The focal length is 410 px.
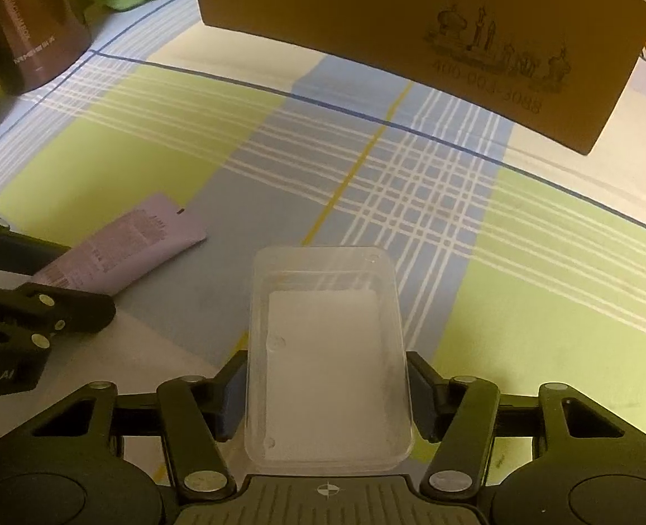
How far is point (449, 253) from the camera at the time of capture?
0.197 meters

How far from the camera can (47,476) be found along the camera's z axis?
5.0 centimetres

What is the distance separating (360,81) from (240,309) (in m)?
0.181

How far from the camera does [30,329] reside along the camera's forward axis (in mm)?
119

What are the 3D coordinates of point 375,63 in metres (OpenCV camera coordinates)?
(0.037, -0.143, 0.274)

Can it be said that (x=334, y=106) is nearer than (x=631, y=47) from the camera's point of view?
No

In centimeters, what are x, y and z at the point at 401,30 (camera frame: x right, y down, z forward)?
(5.1, -15.1, 24.0)

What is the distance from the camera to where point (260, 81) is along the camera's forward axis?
0.274m

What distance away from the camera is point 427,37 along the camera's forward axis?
233 millimetres

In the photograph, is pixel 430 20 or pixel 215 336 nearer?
pixel 215 336

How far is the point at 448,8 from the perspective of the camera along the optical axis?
0.207 metres

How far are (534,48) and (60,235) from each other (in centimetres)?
29.6

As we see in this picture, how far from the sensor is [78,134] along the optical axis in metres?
0.257

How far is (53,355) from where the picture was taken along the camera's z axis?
6.67 inches

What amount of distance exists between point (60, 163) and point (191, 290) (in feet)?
0.505

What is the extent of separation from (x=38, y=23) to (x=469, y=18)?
34.8 cm

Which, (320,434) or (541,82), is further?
(541,82)
